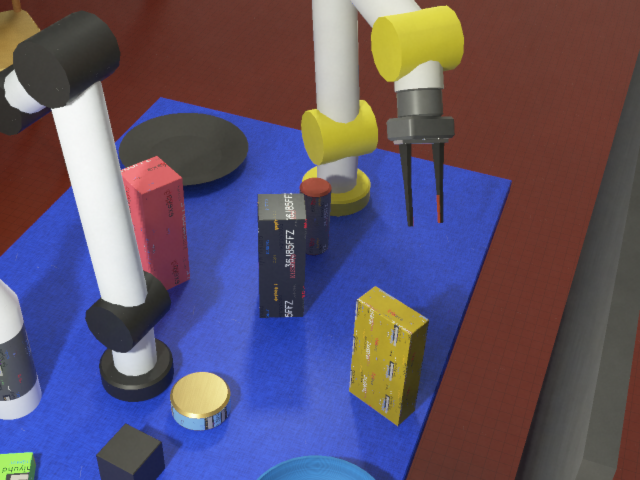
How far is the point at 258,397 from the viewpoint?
4.319 feet

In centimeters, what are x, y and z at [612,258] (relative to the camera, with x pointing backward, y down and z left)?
(-76.4, 1.6, -24.8)

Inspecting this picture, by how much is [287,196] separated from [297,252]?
0.086 meters

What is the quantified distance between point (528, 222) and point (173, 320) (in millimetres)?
2010

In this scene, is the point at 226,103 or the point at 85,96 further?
the point at 226,103

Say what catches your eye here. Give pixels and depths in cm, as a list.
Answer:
- box (281, 254): 135.8 cm
- cube (131, 456): 115.8 cm

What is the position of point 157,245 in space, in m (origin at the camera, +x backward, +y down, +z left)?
(-1.413, 0.009, 0.255)

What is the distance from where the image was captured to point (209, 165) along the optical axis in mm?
1750

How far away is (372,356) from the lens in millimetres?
1247

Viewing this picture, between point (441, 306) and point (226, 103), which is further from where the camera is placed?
point (226, 103)

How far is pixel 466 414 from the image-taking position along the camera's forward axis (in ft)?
8.240

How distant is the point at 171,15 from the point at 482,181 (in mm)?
2922

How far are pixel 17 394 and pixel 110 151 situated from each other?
0.395 m

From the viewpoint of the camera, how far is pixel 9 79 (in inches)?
45.99

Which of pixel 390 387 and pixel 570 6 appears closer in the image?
pixel 390 387

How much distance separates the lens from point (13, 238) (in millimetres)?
3020

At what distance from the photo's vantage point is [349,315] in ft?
4.767

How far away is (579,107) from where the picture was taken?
12.441 feet
